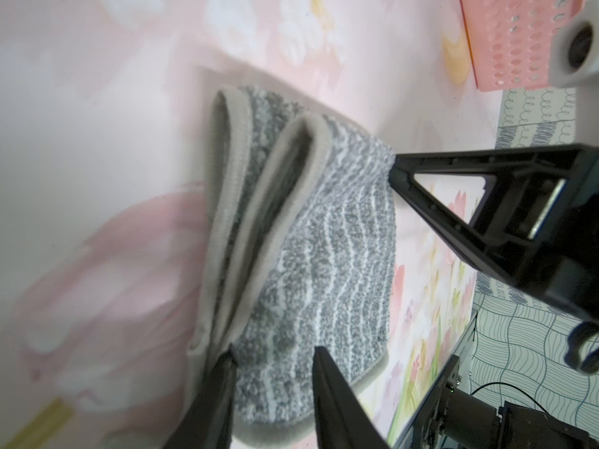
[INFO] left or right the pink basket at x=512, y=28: right
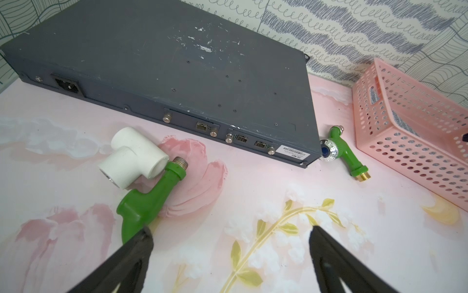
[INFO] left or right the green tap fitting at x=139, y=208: left
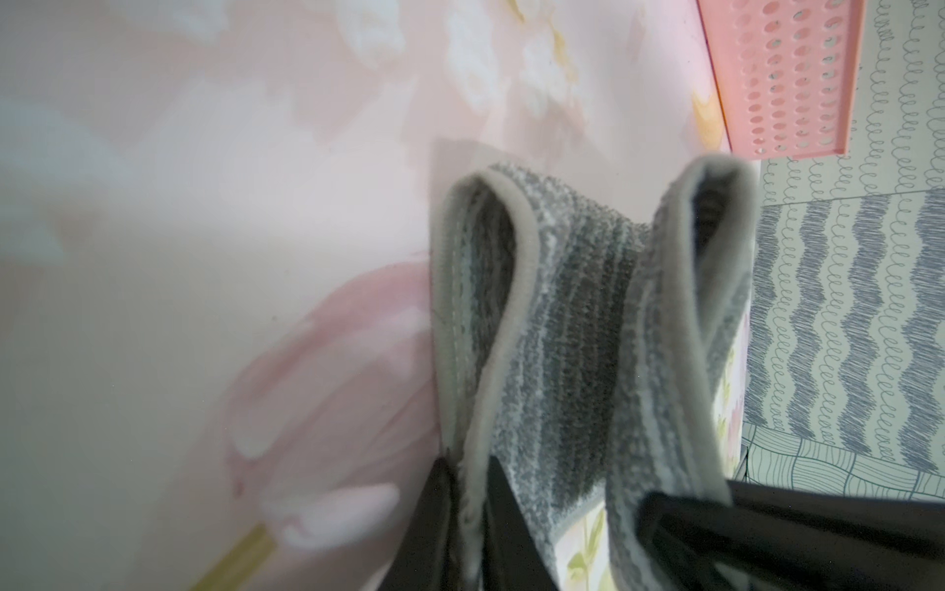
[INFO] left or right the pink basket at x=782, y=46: right
